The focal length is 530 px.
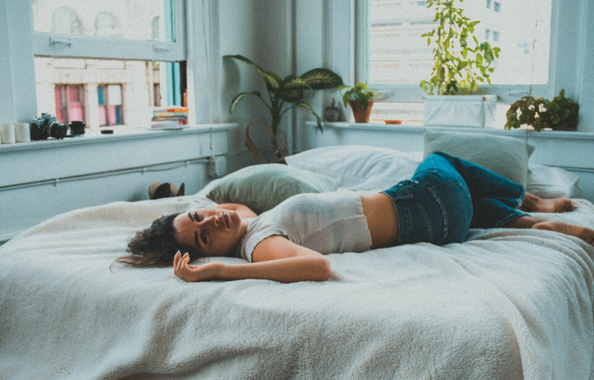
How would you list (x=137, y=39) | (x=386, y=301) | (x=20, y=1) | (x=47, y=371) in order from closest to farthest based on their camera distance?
1. (x=386, y=301)
2. (x=47, y=371)
3. (x=20, y=1)
4. (x=137, y=39)

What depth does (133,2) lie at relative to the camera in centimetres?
313

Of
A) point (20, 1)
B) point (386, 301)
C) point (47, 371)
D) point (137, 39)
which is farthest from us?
point (137, 39)

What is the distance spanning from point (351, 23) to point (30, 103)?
2.12m

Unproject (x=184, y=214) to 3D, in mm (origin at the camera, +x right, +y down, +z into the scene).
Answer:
(-374, 81, 1780)

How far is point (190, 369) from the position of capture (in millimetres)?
1341

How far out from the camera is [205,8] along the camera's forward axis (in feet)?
11.3

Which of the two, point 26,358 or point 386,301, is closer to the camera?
point 386,301

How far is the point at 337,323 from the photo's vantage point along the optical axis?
124 cm

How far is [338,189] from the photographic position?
2.71 meters

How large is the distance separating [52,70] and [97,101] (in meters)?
0.33

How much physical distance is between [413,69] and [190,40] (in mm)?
1462

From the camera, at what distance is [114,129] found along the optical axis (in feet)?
10.4

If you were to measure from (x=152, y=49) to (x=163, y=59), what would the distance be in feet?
0.34

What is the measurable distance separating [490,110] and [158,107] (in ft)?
6.45

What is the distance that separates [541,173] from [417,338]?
1812mm

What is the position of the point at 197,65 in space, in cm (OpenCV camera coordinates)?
(-65, -81, 347)

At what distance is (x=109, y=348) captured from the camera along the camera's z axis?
58.6 inches

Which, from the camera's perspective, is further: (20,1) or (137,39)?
(137,39)

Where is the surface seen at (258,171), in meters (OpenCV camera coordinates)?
(-0.18, -0.09, 2.51)

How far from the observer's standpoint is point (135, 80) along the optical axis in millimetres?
3273

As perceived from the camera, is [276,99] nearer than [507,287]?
No

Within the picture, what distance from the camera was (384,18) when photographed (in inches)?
142
